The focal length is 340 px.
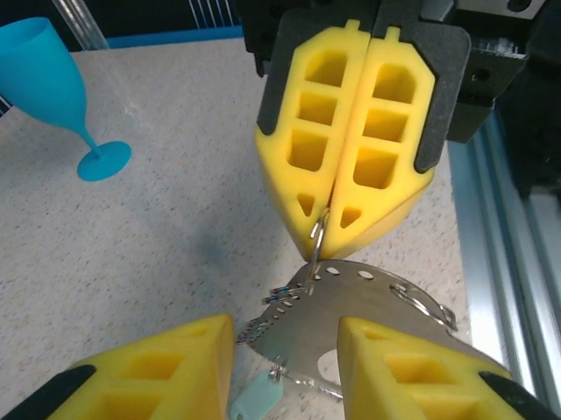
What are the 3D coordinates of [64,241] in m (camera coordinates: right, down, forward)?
(-0.240, 0.036, 0.375)

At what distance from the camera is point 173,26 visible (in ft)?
2.284

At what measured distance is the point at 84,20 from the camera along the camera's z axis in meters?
0.700

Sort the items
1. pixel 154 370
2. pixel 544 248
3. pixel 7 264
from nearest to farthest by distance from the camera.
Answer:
pixel 154 370
pixel 544 248
pixel 7 264

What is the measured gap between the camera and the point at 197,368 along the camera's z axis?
2.54 inches

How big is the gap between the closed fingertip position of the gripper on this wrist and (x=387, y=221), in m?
0.042

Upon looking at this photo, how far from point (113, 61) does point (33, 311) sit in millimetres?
502

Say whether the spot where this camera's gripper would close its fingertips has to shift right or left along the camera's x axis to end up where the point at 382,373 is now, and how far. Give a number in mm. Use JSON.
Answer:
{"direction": "right", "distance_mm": 18}

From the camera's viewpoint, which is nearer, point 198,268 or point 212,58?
point 198,268

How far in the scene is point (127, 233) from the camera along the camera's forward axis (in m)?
0.367

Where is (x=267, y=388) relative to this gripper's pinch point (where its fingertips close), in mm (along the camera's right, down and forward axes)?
(-11, 97, 155)

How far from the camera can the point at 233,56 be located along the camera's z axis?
57.1 centimetres

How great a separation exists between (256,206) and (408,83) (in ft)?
0.900

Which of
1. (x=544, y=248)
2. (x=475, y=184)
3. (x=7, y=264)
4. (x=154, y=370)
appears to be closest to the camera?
(x=154, y=370)

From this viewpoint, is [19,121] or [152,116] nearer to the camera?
[152,116]

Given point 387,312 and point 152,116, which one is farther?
point 152,116

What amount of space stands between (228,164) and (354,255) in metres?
0.190

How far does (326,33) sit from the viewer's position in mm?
93

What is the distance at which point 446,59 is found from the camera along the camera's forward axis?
88 millimetres

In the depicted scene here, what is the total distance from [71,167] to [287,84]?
462 mm

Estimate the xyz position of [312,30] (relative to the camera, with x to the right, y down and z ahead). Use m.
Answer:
(0.009, -0.050, 0.095)

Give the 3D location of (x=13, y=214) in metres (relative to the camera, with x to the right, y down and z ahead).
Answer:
(-0.331, 0.007, 0.419)

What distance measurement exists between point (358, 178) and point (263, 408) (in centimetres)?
20.7

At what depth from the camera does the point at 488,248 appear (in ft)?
0.961

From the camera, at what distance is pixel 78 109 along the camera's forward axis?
38.3 cm

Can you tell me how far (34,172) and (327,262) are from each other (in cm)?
51.6

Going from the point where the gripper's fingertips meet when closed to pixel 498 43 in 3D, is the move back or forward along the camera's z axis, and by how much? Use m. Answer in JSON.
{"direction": "forward", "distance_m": 0.020}
